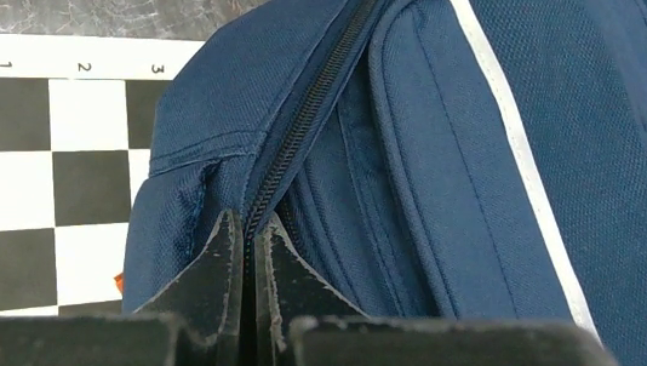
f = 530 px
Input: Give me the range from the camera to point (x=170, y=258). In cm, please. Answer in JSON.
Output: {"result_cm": 14.5}
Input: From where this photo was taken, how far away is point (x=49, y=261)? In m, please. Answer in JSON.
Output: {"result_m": 0.235}
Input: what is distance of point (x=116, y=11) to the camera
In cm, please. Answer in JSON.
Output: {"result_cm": 26.1}
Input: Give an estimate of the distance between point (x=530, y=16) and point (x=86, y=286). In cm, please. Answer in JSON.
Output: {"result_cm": 23.8}
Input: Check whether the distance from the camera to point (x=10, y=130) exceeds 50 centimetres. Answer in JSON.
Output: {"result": false}
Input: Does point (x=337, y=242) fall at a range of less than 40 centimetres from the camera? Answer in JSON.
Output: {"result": true}
